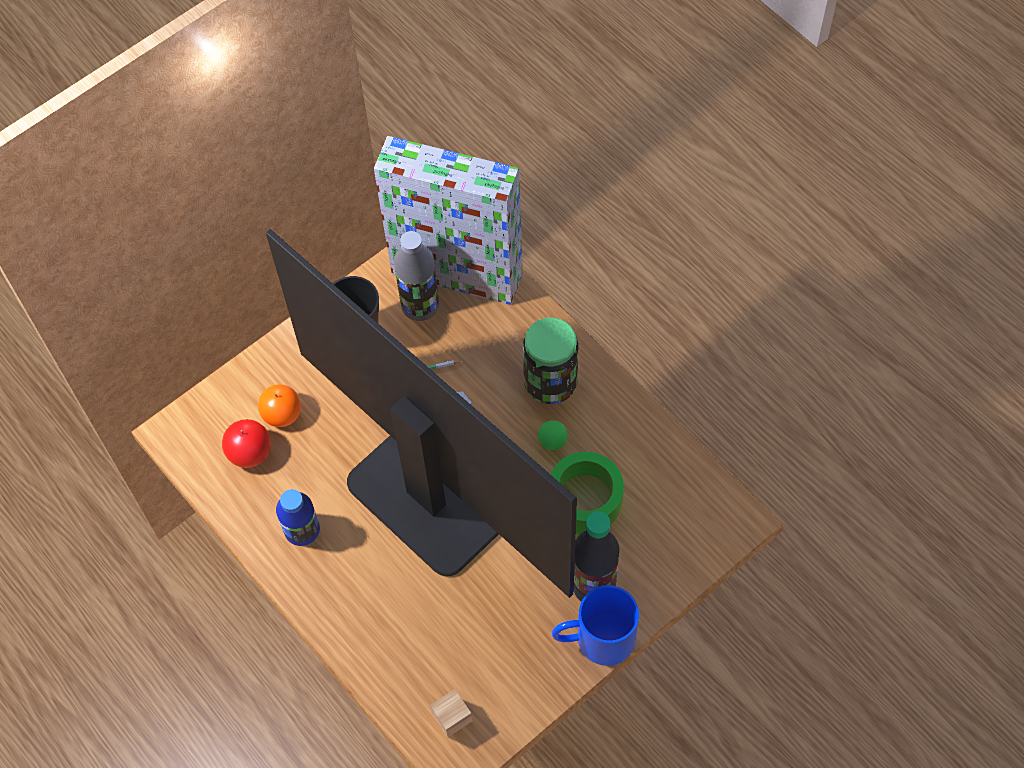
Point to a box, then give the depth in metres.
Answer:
(454, 215), 2.295 metres

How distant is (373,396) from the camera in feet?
7.26

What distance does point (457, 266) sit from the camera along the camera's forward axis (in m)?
2.42

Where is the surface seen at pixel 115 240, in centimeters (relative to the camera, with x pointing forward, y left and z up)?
(244.8, 59.3, 21.5)

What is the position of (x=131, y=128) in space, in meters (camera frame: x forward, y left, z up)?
(2.290, 0.533, 0.358)

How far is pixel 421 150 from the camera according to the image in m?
2.26

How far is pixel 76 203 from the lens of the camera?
232.4cm

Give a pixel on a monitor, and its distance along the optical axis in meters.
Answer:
(437, 440), 2.127 meters

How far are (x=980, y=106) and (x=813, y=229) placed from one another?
512mm

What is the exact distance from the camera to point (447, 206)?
2.28 meters

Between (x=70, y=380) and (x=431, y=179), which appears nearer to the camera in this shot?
(x=431, y=179)

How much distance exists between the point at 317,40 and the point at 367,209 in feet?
1.62

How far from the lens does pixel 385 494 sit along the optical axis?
2327 mm

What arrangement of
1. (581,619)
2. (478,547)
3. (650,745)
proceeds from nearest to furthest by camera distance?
(581,619) → (478,547) → (650,745)

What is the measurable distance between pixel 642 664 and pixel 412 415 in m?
1.19

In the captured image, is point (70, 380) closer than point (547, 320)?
No

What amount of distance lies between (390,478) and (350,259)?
2.434 feet

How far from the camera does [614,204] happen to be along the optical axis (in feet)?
11.72

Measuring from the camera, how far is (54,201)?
2287 mm
